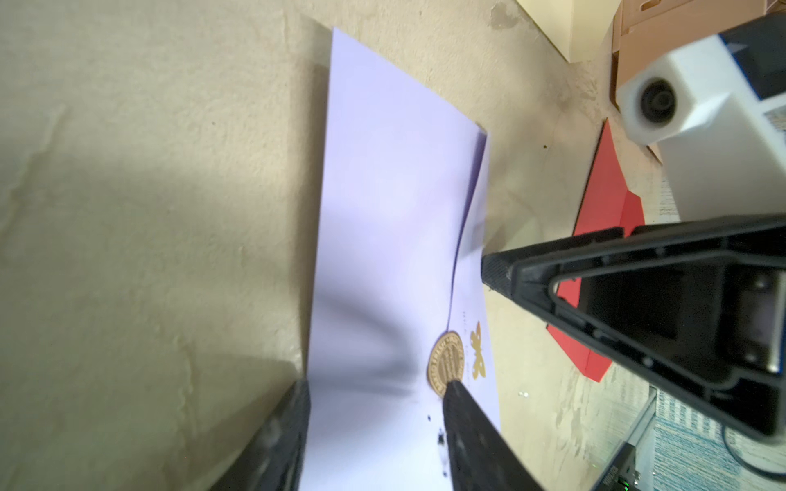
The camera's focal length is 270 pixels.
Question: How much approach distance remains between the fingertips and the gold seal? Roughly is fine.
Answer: 4 centimetres

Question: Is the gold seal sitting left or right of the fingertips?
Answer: right

